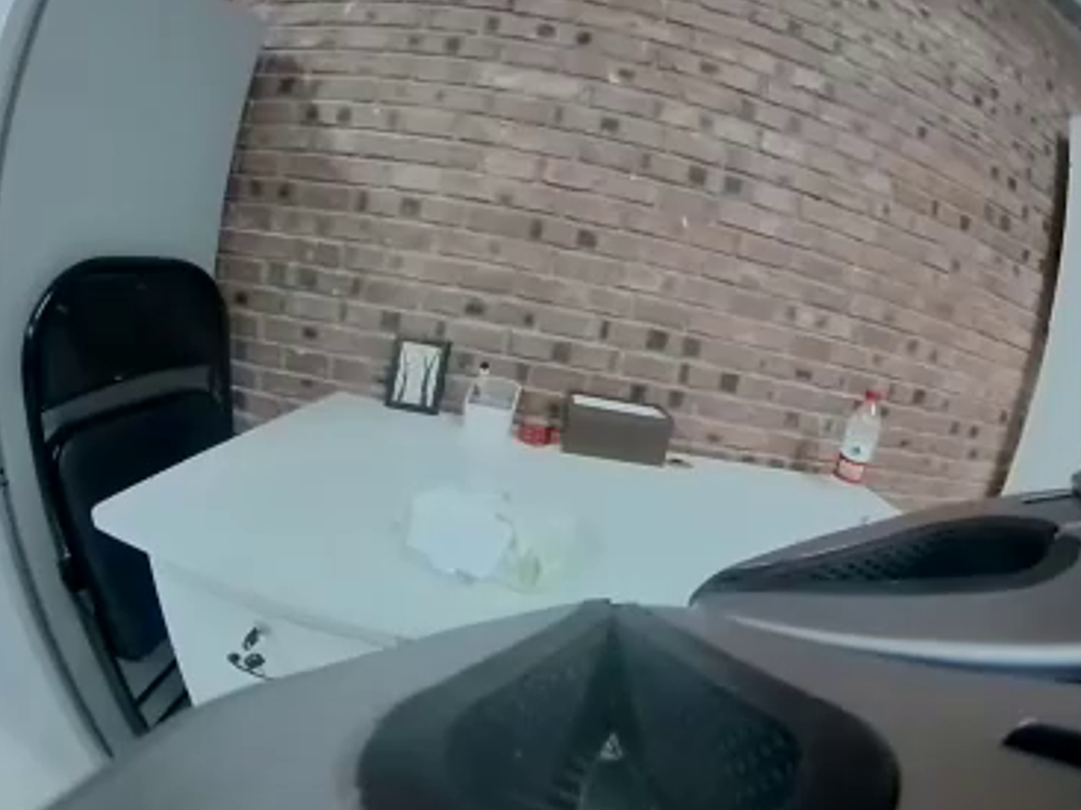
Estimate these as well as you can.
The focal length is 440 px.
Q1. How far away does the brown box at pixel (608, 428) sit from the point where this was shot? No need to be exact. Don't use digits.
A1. Eighty-one centimetres

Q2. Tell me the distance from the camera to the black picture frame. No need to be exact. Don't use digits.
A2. Eighty-five centimetres

